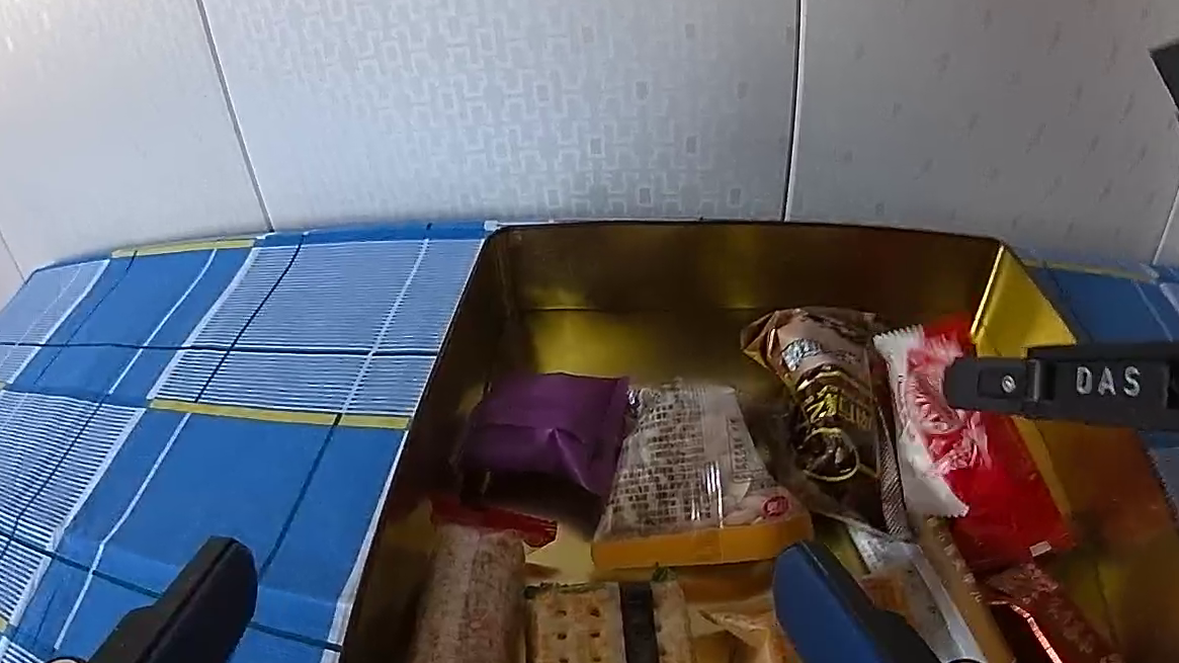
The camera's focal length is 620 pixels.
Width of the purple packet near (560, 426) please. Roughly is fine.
Roughly 4 cm.
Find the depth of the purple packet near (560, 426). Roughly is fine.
Roughly 22 cm.
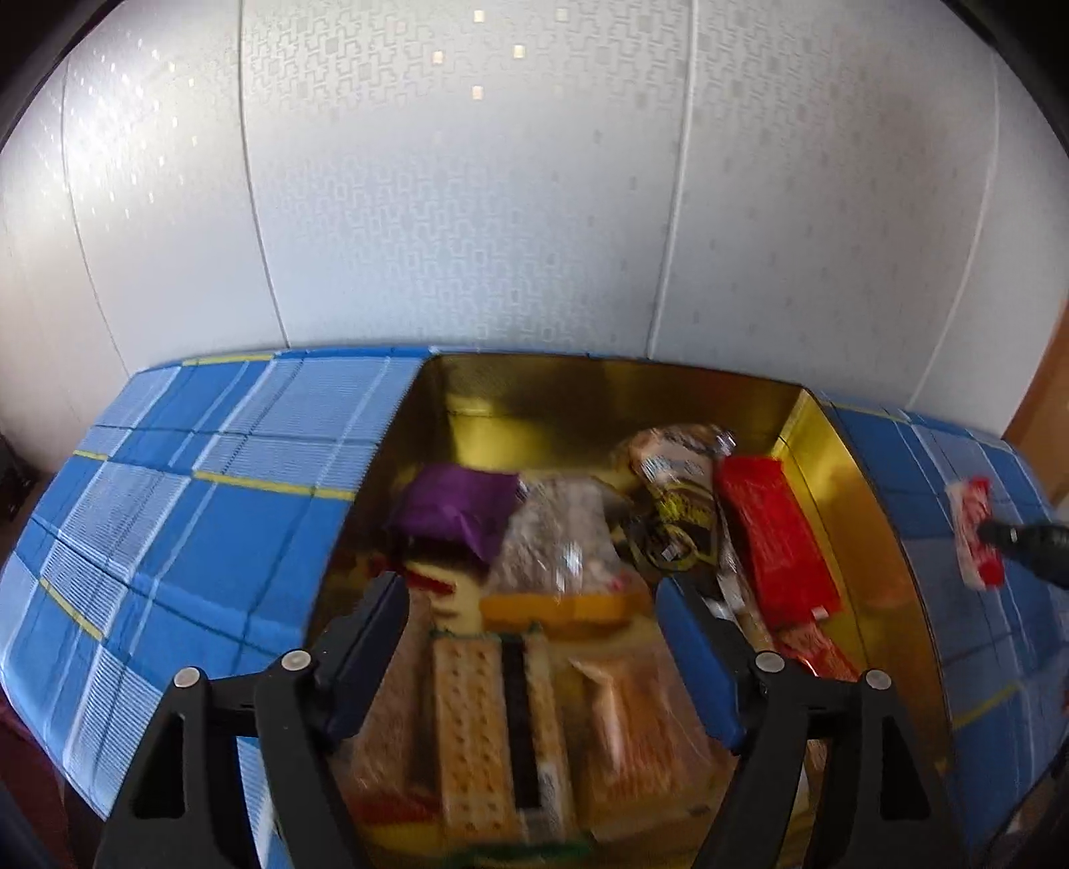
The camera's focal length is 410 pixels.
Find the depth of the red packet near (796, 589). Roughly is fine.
Roughly 18 cm.
